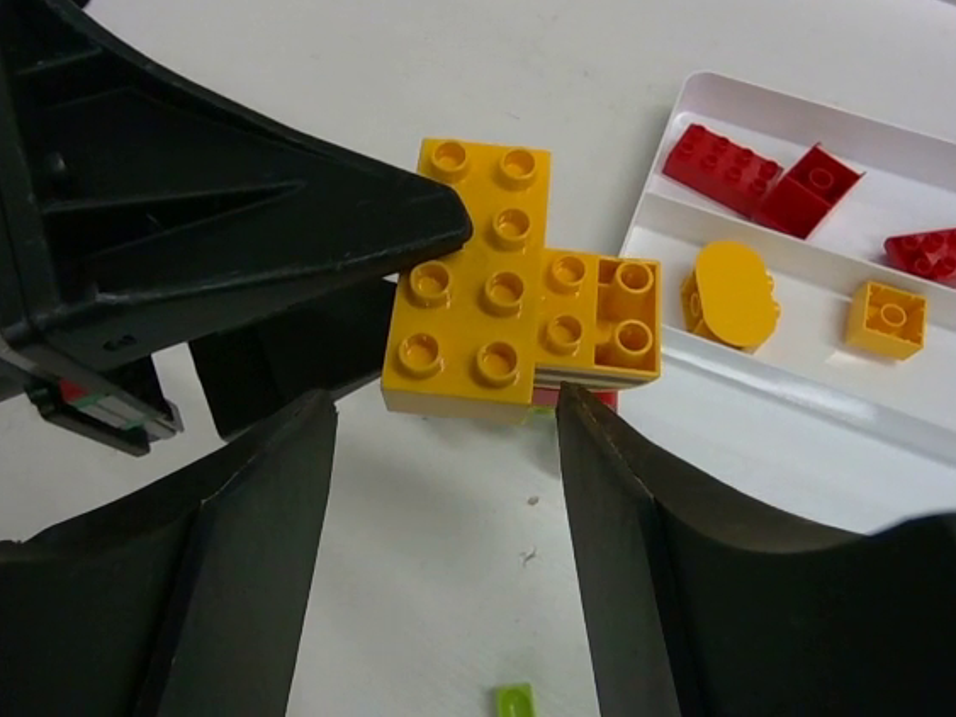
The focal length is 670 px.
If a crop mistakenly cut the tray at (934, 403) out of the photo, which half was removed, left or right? right
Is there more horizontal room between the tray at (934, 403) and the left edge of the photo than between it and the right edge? yes
